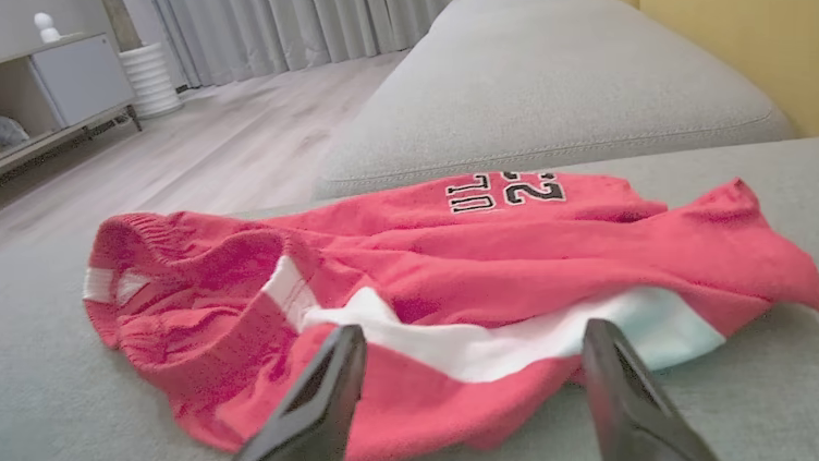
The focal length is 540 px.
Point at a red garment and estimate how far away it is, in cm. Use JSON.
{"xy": [472, 263], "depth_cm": 22.1}
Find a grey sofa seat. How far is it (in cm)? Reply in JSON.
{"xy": [545, 81], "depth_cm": 67.7}
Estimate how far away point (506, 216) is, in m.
0.261
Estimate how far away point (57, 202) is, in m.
2.024
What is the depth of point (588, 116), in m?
0.588
